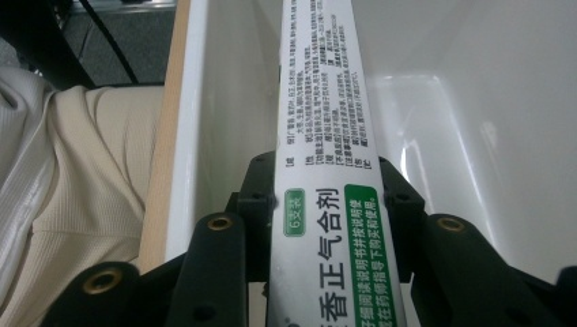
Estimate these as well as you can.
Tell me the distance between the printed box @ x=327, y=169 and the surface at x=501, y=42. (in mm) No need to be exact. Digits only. 186
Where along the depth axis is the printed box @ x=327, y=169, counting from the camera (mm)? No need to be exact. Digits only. 78
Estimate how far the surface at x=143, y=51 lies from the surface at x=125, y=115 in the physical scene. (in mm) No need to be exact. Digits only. 1001
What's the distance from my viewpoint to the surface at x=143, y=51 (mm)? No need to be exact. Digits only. 1146
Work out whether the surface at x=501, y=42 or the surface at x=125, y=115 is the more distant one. surface at x=125, y=115
